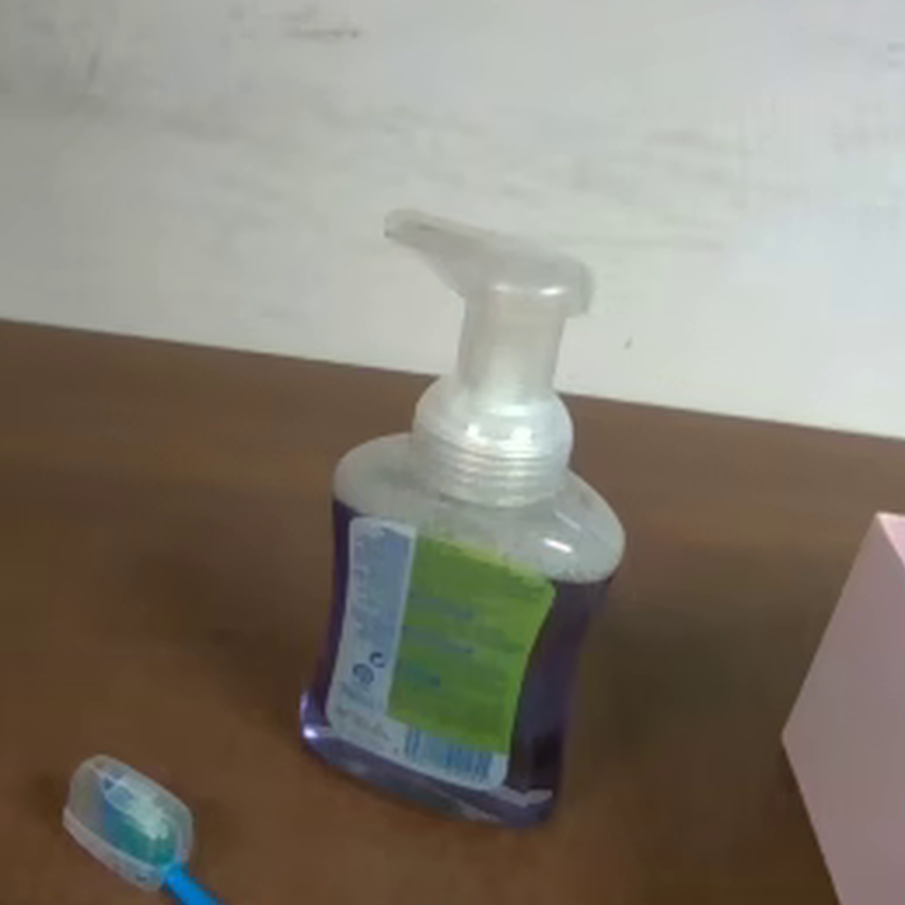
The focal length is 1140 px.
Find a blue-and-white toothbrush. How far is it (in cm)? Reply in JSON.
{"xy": [124, 812], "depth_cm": 30.1}
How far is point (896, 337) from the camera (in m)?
0.62
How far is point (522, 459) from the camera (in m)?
0.29
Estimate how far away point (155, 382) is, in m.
0.58
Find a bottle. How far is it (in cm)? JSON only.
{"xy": [480, 539], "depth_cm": 29.1}
